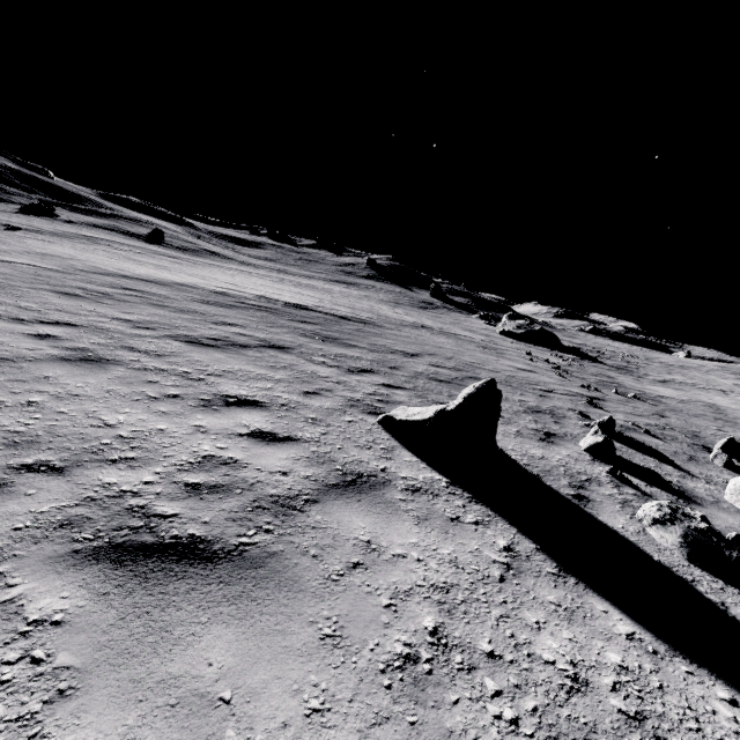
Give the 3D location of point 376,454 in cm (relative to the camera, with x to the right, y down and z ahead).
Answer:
(8, 102, 442)

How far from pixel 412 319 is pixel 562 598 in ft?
80.9

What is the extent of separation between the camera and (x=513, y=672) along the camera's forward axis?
207 centimetres

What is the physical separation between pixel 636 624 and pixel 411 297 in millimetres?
59392

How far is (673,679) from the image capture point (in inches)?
90.7

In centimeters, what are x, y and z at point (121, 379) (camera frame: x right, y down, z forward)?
(-314, 12, 469)

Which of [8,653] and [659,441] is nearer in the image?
[8,653]

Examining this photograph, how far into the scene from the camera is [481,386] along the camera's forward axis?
4.84 metres

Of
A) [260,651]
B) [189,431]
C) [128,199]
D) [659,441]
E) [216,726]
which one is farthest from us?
[128,199]

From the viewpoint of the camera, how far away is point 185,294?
13.3 meters

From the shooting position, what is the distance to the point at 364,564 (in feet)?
8.50

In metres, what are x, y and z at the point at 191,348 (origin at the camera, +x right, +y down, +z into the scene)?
(-3.35, -0.40, 6.95)

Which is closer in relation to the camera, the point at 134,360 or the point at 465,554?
the point at 465,554

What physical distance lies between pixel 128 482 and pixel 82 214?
187ft

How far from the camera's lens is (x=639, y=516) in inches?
178

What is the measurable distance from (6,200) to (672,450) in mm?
58419

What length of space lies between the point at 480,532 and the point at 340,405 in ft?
10.1

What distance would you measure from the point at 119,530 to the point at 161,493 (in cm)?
45

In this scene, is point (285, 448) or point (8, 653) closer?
point (8, 653)

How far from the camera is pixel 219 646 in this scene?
70.7 inches

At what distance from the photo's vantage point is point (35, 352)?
15.9ft

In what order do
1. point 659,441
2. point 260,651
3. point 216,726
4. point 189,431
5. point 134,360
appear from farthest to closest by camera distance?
point 659,441
point 134,360
point 189,431
point 260,651
point 216,726

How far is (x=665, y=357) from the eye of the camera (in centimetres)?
5772
